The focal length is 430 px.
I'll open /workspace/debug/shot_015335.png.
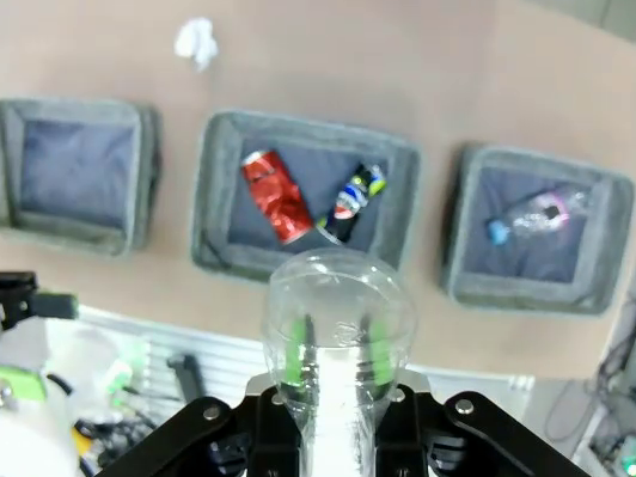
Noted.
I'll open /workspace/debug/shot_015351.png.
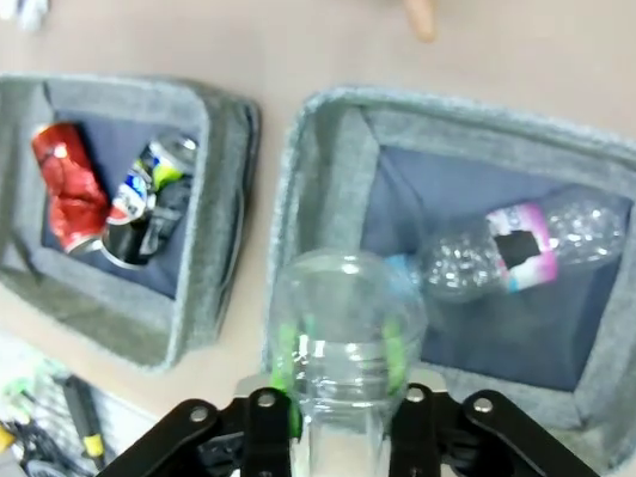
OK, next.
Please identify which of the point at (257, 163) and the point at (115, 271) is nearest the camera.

the point at (257, 163)

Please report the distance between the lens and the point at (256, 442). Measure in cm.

9.6cm

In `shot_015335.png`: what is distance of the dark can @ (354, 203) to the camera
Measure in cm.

57.6cm

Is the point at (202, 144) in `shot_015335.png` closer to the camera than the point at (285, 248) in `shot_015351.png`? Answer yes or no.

no

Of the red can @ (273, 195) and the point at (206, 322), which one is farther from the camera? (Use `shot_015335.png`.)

the point at (206, 322)

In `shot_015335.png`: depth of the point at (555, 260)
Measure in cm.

63.2cm

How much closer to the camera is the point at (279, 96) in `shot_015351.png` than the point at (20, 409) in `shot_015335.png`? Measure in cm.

20.7cm

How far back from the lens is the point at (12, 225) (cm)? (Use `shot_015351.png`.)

41.2cm

